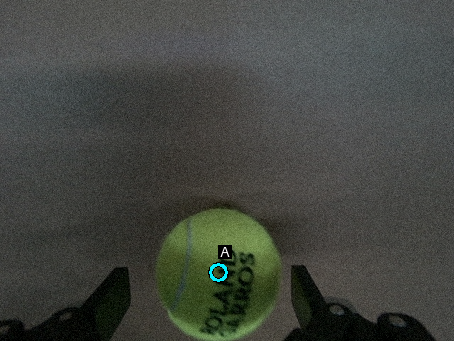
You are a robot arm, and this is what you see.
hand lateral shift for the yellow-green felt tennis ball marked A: 0.6 centimetres to the right
